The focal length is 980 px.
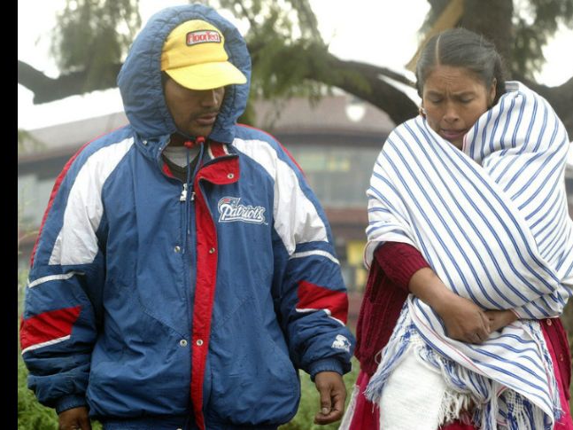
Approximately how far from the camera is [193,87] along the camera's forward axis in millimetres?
3027

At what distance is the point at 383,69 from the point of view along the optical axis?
6.77 m

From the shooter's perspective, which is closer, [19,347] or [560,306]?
[560,306]

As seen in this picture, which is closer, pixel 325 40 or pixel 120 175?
pixel 120 175

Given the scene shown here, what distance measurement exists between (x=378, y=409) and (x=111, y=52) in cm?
390

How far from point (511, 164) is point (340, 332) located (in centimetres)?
77

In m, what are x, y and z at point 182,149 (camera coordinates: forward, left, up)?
(3.18, 0.34, 0.21)

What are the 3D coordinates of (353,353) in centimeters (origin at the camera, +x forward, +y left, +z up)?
(320, -22, -45)

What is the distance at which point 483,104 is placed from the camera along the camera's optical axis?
2998 mm

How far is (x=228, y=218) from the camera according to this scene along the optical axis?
3.06 metres

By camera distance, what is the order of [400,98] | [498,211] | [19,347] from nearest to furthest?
[498,211] → [19,347] → [400,98]

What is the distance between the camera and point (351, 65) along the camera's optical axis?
21.8ft

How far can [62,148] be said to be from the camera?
433 inches

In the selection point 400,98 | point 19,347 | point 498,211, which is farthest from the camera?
point 400,98

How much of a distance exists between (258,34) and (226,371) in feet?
12.4

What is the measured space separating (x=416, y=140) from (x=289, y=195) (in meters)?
0.45

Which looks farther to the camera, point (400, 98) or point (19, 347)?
point (400, 98)

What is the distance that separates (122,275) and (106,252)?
95 millimetres

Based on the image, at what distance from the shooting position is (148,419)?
2.96 m

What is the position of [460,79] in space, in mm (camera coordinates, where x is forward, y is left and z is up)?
(2952, -526, 410)

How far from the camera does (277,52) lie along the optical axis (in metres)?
6.23

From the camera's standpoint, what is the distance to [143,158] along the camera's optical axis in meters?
3.12

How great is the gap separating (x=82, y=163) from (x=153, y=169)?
224 millimetres
